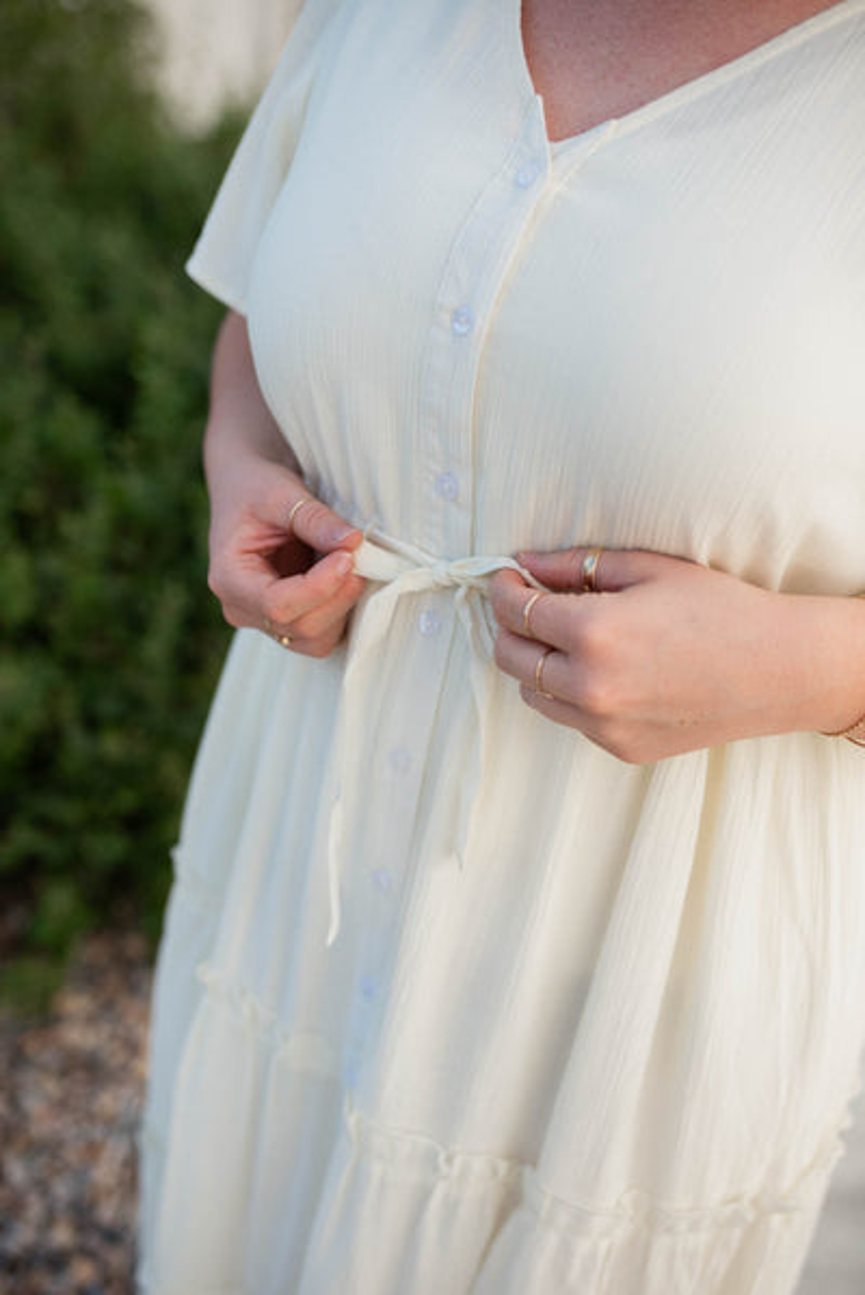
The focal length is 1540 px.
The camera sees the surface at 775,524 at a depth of 69 cm.
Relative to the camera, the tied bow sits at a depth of 79 cm.
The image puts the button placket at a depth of 77 cm.
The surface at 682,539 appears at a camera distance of 70 cm.
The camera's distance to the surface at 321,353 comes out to 76 cm.
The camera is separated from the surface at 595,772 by 76 cm.
